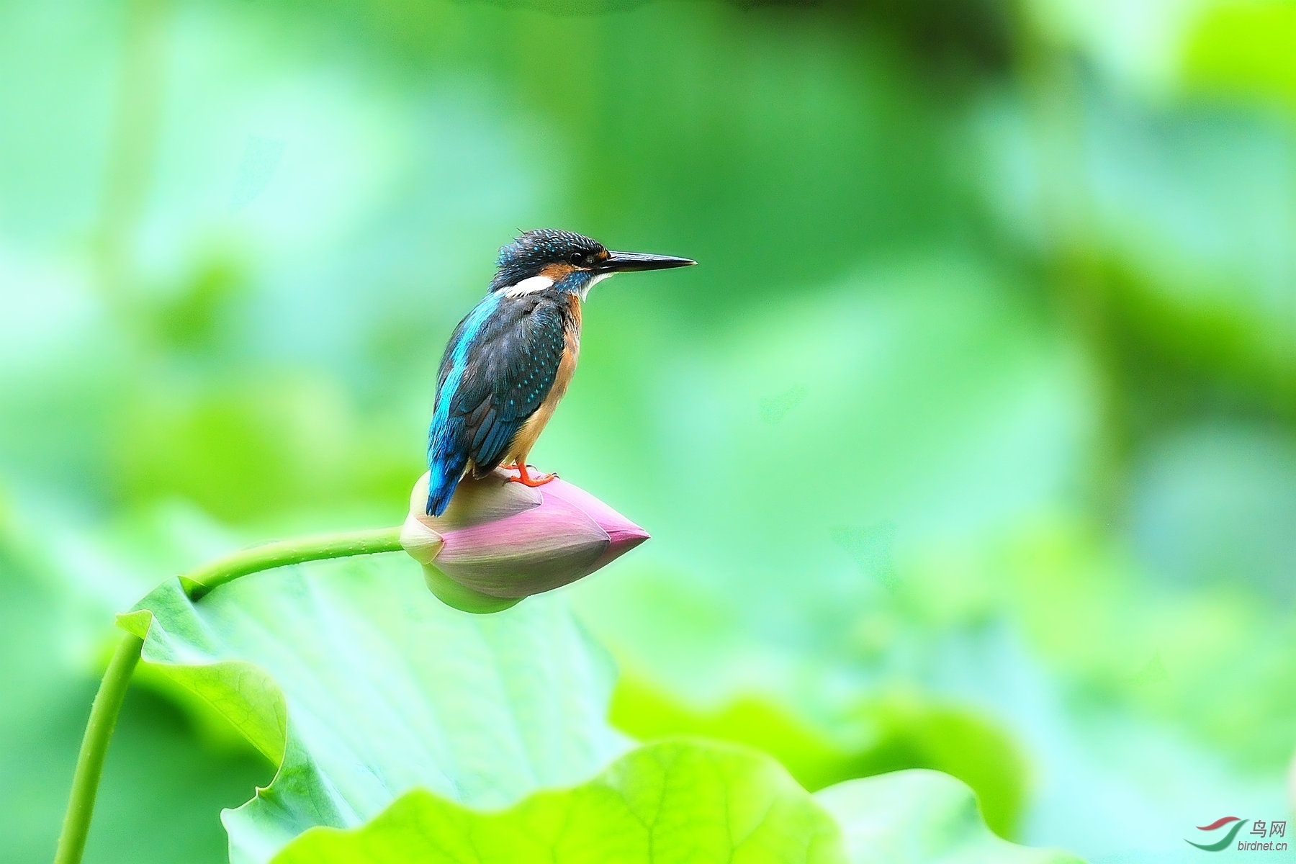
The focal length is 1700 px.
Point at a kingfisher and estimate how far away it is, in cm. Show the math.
Location: (516, 356)
Edges: (428, 512), (586, 237)
Apparent span = √((586 - 428)² + (512 - 237)²) = 317 px
Real span ≈ 11.3 cm
Depth = focal length × real span / apparent span = 1700 × 11.3 / 317 = 60.6 cm
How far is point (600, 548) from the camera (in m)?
0.586
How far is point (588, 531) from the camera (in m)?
0.586
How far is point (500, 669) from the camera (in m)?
0.815
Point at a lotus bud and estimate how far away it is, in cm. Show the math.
Location: (512, 541)
Edges: (406, 548), (647, 533)
Apparent span = √((647 - 406)² + (548 - 533)²) = 241 px
Real span ≈ 8.4 cm
Depth = focal length × real span / apparent span = 1700 × 8.4 / 241 = 59.3 cm
